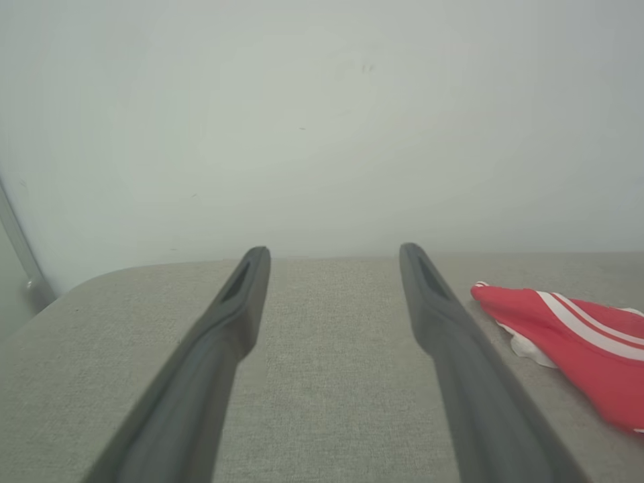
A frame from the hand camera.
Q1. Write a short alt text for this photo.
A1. Gripper fingers near a red striped cloth

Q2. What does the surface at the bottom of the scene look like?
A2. Plain grey, finely textured, fabric-like

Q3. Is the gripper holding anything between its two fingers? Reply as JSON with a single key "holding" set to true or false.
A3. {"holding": false}

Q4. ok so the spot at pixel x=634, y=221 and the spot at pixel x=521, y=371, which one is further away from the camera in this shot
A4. The spot at pixel x=634, y=221.

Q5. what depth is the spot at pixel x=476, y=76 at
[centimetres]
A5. 50.6 centimeters.

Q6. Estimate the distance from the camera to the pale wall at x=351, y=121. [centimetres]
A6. 54.2 centimeters.

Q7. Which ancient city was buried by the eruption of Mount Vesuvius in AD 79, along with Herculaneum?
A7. Pompeii

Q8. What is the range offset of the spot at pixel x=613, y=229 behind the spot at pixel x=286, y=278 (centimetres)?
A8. 19.5 centimeters.

